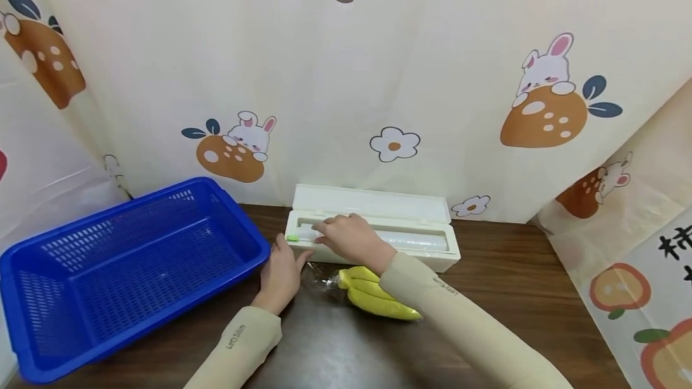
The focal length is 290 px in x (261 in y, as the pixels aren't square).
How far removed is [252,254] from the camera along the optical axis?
526mm

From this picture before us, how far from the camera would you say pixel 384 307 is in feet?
1.718

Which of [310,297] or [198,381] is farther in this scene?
[310,297]

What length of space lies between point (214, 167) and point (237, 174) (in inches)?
1.86

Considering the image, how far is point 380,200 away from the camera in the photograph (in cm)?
64.6

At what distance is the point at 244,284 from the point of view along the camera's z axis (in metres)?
0.507

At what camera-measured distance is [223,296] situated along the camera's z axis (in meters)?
0.506

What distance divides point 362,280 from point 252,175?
0.312m

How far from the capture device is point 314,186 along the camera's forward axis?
637 millimetres

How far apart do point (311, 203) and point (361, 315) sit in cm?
26.1

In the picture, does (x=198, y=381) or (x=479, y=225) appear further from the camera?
(x=479, y=225)

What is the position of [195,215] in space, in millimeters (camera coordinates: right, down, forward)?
(-327, 50, 621)

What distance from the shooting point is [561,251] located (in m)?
0.701

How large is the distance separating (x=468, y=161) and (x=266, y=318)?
0.478 meters

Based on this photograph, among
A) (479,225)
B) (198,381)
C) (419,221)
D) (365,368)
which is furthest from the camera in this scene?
(479,225)

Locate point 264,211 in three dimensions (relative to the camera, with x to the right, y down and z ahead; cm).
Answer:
(-23.2, 5.2, 82.5)

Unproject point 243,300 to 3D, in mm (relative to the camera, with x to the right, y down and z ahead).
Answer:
(-181, 209, 503)

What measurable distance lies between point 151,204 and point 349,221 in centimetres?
38.7

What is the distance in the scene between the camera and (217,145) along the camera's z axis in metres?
0.539

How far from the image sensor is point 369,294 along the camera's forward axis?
53.1cm

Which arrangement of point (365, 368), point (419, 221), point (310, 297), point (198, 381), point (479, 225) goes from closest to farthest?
point (198, 381) < point (365, 368) < point (310, 297) < point (419, 221) < point (479, 225)

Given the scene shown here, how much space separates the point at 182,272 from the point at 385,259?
397mm
